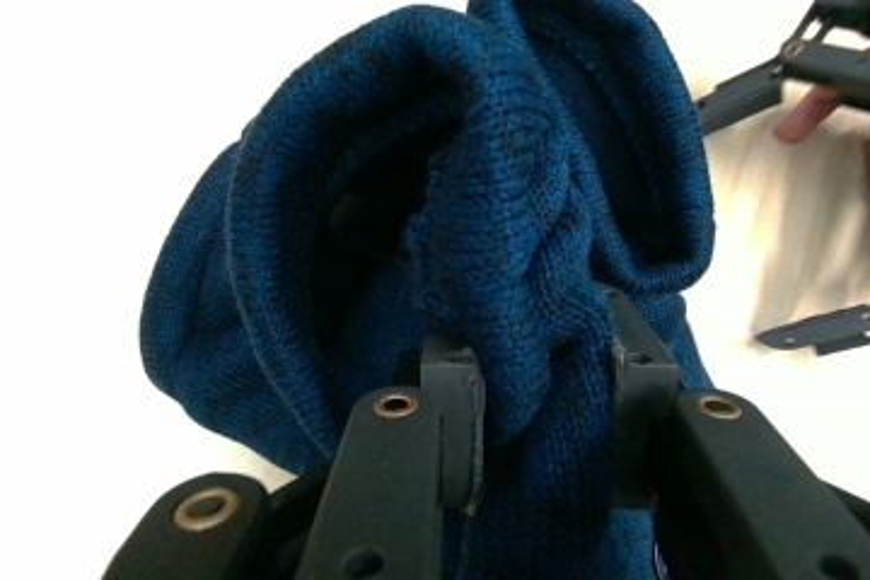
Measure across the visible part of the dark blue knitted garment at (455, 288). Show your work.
True size ≈ 12.8 cm
Endpoints: (148, 288), (682, 288)
Apparent size = 682 − 148 = 534 px
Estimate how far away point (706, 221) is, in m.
0.114
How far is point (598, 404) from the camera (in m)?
0.080
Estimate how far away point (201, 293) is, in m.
0.132
